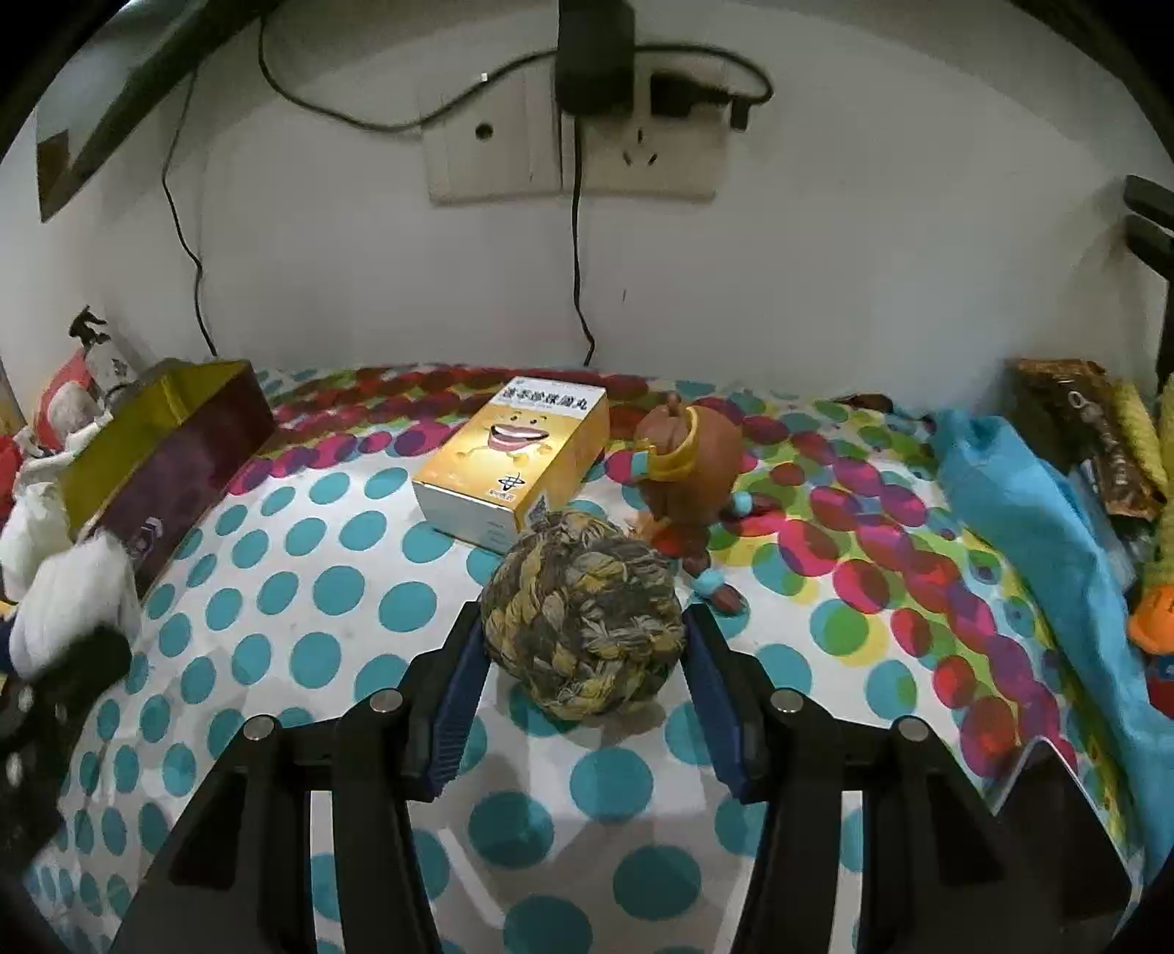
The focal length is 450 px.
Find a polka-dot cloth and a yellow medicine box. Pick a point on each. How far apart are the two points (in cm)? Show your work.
Polka-dot cloth: pixel (569, 839), depth ~ 10.2 cm
Yellow medicine box: pixel (519, 459), depth ~ 17.4 cm
Offset across the image ~ 11.4 cm
Depth offset = 17.4 - 10.2 = 7.2 cm
Straight-line distance = sqrt(offset across the image**2 + depth offset**2) = sqrt(11.4**2 + 7.2**2) = 13.5 cm
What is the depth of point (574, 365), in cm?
29.0
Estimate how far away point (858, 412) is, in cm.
24.9
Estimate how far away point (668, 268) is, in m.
0.233
